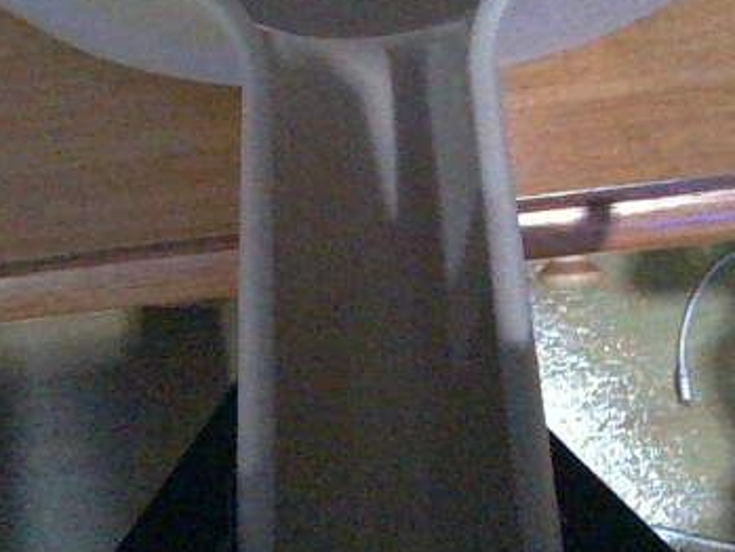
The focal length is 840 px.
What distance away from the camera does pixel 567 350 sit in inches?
26.49

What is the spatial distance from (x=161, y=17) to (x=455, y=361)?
0.06 m

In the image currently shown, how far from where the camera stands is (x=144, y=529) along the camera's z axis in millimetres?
72

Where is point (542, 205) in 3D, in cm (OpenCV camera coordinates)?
(3.5, -1.5, 17.5)

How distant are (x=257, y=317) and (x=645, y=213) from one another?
0.391 ft

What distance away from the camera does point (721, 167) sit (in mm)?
175

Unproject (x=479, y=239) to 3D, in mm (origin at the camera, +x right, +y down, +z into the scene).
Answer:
(11, -4, 85)

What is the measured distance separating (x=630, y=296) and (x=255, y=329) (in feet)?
2.08

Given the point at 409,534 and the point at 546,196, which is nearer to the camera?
the point at 409,534

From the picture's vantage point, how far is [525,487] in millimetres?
75

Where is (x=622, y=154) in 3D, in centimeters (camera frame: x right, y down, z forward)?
(5.2, -2.5, 17.5)

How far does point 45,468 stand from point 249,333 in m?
0.65

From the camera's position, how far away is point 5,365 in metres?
0.67

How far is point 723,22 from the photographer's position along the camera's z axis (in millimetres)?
176

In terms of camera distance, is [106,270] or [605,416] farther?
[605,416]

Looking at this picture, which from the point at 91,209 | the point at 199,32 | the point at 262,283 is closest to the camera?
the point at 262,283

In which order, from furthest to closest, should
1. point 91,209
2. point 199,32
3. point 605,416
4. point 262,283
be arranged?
point 605,416, point 91,209, point 199,32, point 262,283

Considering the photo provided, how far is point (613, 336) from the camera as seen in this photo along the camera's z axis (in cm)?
67.3

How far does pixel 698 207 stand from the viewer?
0.18 metres

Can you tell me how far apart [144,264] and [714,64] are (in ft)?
0.41

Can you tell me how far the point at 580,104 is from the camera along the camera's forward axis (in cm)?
17.5

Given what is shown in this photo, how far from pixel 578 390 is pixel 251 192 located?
61.9 centimetres
